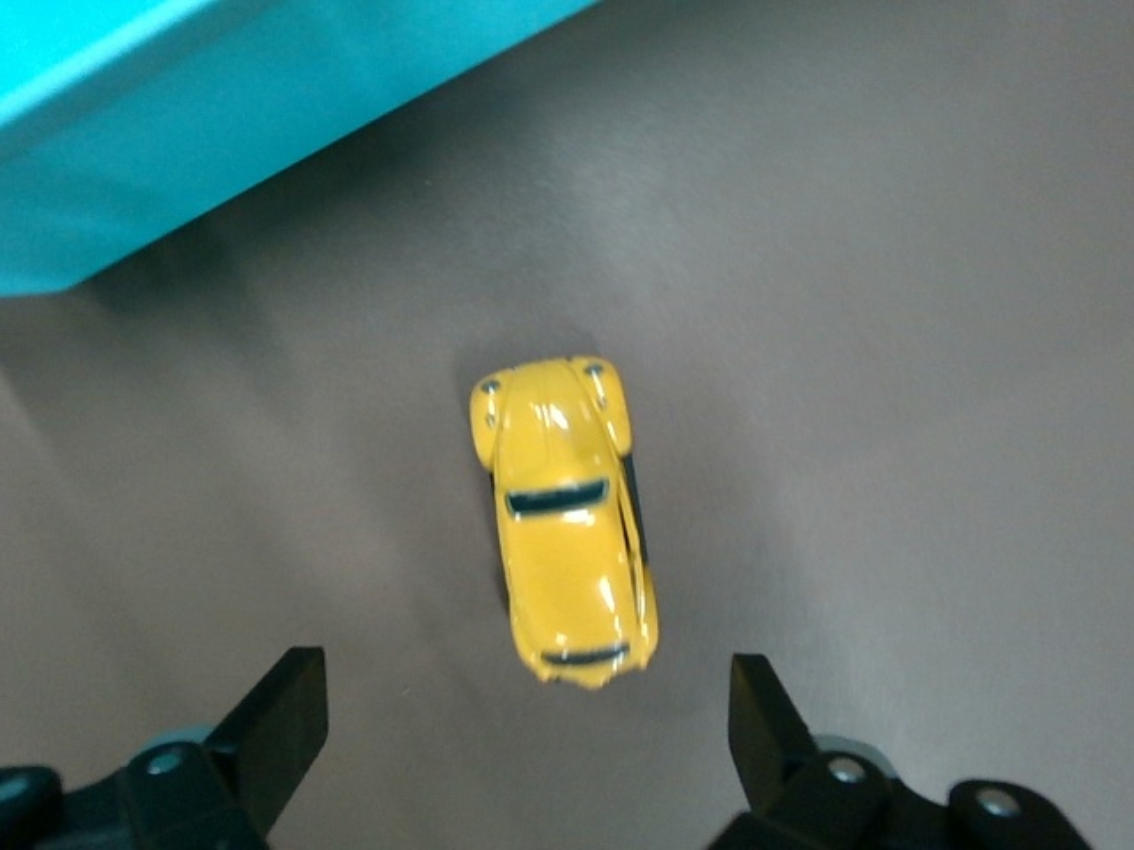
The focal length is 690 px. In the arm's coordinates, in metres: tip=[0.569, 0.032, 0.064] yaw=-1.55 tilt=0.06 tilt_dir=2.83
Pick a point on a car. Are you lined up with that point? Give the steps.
Car: at (564, 532)
Where the gripper would land: (540, 624)
Error right in the image ≈ 0.008 m
Error up in the image ≈ 0.028 m
Image right, in the arm's axes = (cos(yaw), sin(yaw)) = (cos(-1.55), sin(-1.55)) = (0.021, -1.000)
Image up, in the arm's axes = (-sin(yaw), cos(yaw)) = (1.000, 0.021)
Move = error right × image right + error up × image up = 0.008 × (0.021, -1.000) + 0.028 × (1.000, 0.021) = (0.028, -0.007) m
Goal = tip + move = (0.569, 0.032) + (0.028, -0.007) = (0.597, 0.025) m
Distance to move = √(0.028² + (-0.007)²) = 0.029 m
Lined up (within 0.02 m)? 0.029 ≥ 0.02, so no
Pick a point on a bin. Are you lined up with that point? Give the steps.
Bin: at (213, 124)
Where the gripper would land: (540, 624)
Error right in the image ≈ -0.068 m
Error up in the image ≈ 0.133 m
Image right, in the arm's axes = (cos(yaw), sin(yaw)) = (cos(-1.55), sin(-1.55)) = (0.021, -1.000)
Image up, in the arm's axes = (-sin(yaw), cos(yaw)) = (1.000, 0.021)
Move = error right × image right + error up × image up = -0.068 × (0.021, -1.000) + 0.133 × (1.000, 0.021) = (0.132, 0.071) m
Goal = tip + move = (0.569, 0.032) + (0.132, 0.071) = (0.701, 0.103) m
Distance to move = √(0.132² + 0.071²) = 0.150 m
Lined up (within 0.02 m)? 0.150 ≥ 0.02, so no
